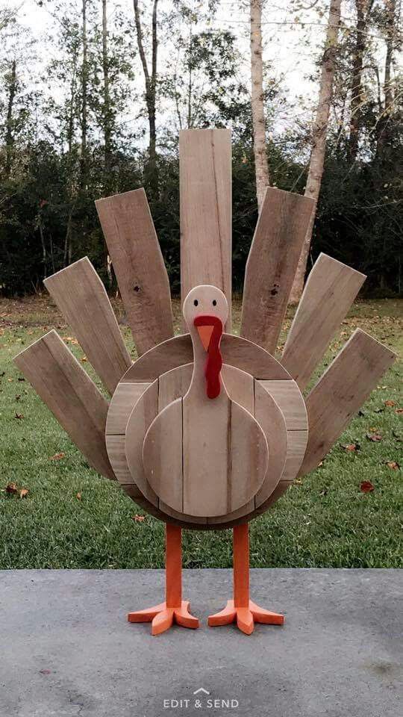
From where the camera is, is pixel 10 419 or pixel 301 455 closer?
pixel 301 455

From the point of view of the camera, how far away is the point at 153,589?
109 inches

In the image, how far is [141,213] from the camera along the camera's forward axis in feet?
7.62

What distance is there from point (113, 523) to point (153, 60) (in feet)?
50.1

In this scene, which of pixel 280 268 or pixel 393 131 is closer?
pixel 280 268

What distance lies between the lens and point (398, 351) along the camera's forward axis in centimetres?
959

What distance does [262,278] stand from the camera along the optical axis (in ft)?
7.64

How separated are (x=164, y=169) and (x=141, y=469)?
15137mm

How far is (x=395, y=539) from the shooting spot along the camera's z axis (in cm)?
355

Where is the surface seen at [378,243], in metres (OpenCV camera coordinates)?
(4.11, -2.67, 16.19)

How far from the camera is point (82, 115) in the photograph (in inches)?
636

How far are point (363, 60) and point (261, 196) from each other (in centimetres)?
398

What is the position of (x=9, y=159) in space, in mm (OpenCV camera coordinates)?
(-4333, -4484, 15742)

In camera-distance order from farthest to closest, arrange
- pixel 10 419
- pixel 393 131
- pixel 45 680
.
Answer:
1. pixel 393 131
2. pixel 10 419
3. pixel 45 680

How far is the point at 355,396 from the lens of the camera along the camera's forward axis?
2.40 m

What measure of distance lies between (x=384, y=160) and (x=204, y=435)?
15.0 metres

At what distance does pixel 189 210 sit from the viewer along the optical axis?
7.50ft

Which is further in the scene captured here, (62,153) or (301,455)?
(62,153)

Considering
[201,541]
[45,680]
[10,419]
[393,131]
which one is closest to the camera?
[45,680]

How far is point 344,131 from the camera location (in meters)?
12.8

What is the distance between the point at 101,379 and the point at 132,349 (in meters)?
7.00

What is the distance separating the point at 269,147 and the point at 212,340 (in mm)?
13668

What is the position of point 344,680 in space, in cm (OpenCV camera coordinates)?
(44, 98, 213)
